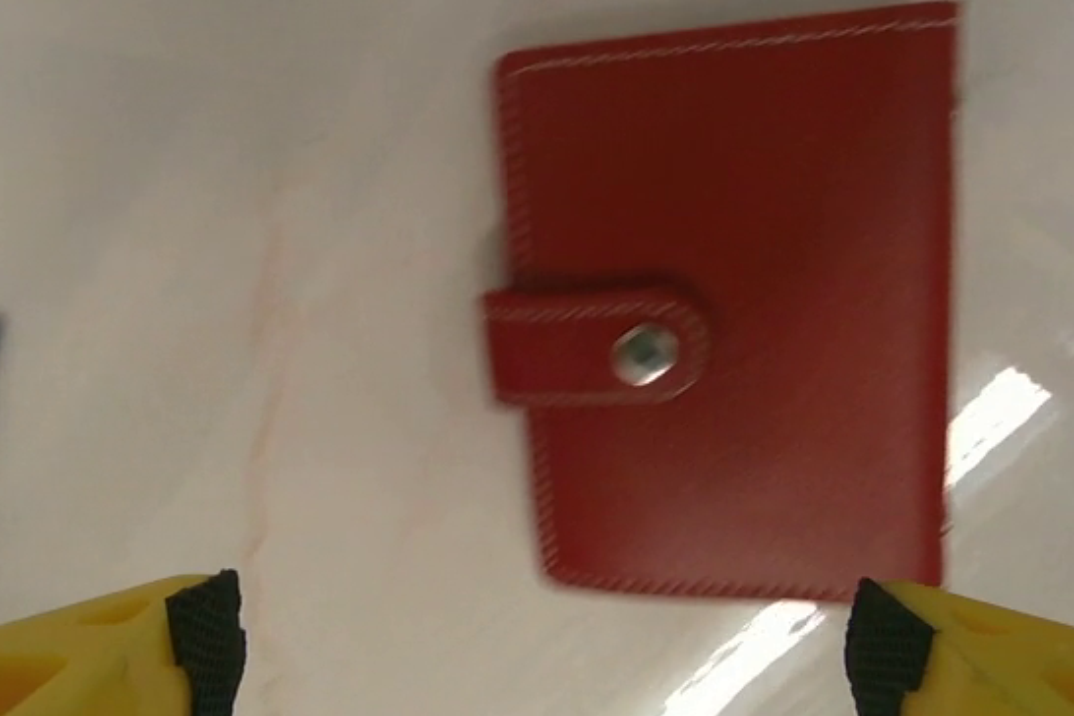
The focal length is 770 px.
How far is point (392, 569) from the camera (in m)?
0.173
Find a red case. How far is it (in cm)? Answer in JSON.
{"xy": [732, 189], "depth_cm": 12.8}
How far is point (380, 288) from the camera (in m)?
0.158
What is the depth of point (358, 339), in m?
0.162
